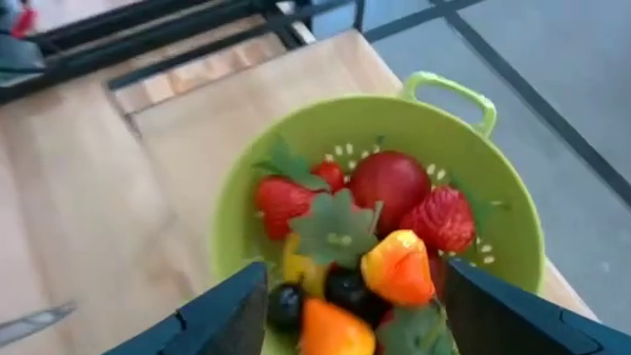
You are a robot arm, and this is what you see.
Left or right of the claw is the bowl located at (x=474, y=158)?
Answer:
right
Estimate the vertical offset, in the gripper frame, from the end-effector axis to the bowl located at (x=474, y=158). Use centimetres.
Answer:
up: 1.3 cm
Forward distance along the tool axis, fingertips to the bowl located at (x=474, y=158)? Use centimetres.
Answer:
10.6 cm
